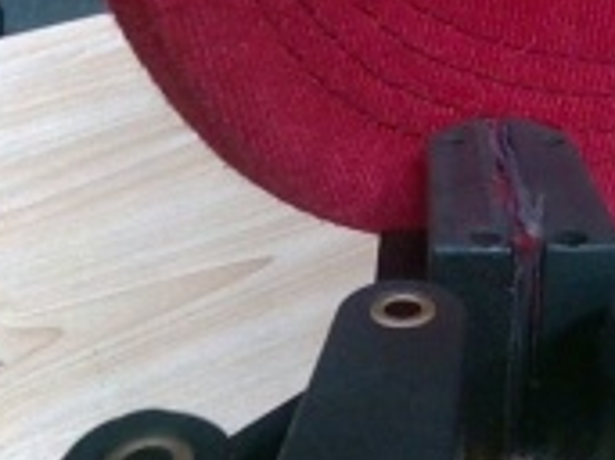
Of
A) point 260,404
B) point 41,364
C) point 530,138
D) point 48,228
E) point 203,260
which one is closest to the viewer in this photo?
point 530,138

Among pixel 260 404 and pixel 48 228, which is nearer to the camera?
pixel 260 404

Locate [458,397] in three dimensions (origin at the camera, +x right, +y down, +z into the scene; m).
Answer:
(0.012, 0.013, 0.062)

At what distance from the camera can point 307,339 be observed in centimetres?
25.8

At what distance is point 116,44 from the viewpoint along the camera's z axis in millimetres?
390

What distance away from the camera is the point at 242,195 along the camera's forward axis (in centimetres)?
30.7

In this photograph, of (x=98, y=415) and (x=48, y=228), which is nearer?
(x=98, y=415)

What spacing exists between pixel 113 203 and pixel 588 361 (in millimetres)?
257

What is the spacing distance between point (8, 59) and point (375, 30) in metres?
0.33

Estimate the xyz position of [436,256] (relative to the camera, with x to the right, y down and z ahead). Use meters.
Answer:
(0.013, 0.003, 0.079)

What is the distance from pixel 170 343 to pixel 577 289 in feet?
0.66

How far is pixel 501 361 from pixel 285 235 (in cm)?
21.1

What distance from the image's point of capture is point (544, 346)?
0.08m

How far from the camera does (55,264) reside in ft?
0.97

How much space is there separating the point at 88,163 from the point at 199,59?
9.14 inches

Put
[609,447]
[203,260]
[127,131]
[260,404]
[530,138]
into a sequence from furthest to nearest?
[127,131] → [203,260] → [260,404] → [530,138] → [609,447]

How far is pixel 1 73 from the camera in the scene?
0.38 meters

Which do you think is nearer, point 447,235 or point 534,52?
point 447,235

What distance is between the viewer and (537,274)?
7.9 centimetres

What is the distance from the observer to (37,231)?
0.31 meters

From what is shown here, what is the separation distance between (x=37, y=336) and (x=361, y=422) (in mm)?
234

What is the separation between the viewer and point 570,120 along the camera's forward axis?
11.8 centimetres

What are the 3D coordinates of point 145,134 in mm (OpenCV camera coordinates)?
(-67, -41, 340)
